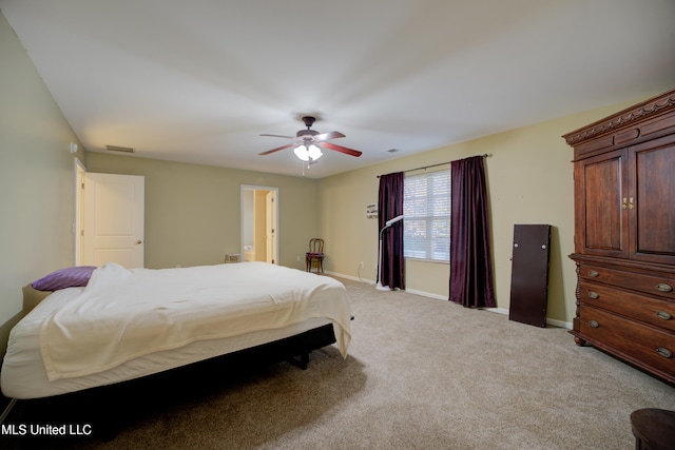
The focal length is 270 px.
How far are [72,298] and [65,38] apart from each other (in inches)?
70.6

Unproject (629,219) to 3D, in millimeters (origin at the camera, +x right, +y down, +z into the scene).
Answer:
(2422, -44, 2283)

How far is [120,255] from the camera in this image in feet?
15.1

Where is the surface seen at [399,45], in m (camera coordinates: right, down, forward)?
(0.44, -1.27, 1.95)

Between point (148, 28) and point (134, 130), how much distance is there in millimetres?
2341

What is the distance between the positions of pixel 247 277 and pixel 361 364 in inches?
54.5

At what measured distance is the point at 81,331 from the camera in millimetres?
1489

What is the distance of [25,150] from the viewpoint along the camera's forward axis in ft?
6.61

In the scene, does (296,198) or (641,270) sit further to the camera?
(296,198)

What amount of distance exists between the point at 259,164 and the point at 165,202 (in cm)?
194

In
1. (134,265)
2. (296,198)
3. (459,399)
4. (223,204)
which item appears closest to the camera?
(459,399)

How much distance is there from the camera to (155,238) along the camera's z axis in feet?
17.0

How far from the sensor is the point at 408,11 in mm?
1646

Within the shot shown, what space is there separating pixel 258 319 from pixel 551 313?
3467mm

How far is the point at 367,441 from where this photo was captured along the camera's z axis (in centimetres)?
155

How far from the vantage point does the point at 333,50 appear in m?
2.01

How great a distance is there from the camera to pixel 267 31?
1813mm

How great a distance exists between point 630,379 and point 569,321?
1.15 metres

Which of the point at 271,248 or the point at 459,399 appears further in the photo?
the point at 271,248

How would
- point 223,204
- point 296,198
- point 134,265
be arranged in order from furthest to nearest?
point 296,198
point 223,204
point 134,265

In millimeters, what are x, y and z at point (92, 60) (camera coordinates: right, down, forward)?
(-1889, -1267, 2117)

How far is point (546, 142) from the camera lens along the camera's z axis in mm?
3375

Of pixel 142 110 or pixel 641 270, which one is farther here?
pixel 142 110
